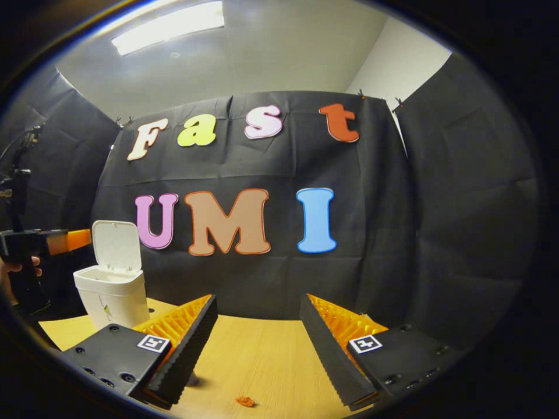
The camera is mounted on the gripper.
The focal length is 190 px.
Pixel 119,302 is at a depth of 11.1 inches.
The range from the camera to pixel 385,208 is 30.0 inches.
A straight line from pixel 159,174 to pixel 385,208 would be 42.3 inches long.
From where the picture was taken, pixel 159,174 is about 31.8 inches away.
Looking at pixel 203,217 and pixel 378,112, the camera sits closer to pixel 203,217.
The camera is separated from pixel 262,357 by 16.3 inches.
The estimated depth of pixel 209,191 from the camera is 30.6 inches.
